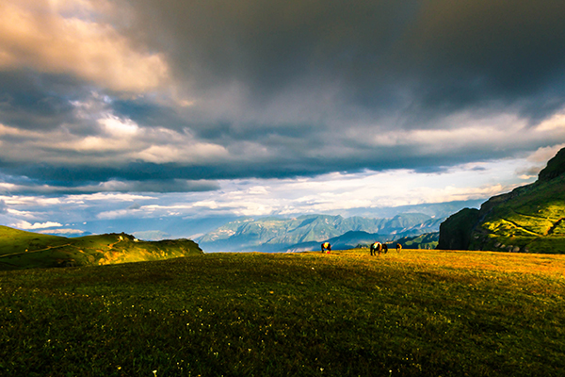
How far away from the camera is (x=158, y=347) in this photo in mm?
11742

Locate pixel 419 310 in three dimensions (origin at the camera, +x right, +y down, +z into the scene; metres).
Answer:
(10.51, 9.35, 18.45)

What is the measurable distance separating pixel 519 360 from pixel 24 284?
38.8m

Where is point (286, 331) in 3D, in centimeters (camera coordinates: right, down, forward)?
(25, 854, 1441)

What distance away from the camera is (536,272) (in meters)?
32.7

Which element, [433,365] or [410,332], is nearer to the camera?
[433,365]

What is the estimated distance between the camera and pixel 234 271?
105 ft

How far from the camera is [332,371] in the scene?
10.6 metres

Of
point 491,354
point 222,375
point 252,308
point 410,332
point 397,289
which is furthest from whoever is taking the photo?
point 397,289

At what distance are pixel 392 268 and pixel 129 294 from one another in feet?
105

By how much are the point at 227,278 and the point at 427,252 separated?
5459 centimetres

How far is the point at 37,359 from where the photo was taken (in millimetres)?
9695

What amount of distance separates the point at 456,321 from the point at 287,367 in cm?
1300

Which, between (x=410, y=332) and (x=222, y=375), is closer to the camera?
(x=222, y=375)

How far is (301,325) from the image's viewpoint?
598 inches

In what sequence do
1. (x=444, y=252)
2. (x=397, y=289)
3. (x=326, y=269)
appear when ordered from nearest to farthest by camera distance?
(x=397, y=289) → (x=326, y=269) → (x=444, y=252)

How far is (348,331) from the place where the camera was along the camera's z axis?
48.2ft

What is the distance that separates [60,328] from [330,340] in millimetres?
14342

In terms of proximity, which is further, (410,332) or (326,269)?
(326,269)

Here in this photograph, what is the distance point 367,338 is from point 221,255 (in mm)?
45032

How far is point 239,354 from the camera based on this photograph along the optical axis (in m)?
11.5

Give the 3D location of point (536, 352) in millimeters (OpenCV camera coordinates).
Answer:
(13596, 8753, 12891)

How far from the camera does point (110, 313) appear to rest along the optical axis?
49.9 ft
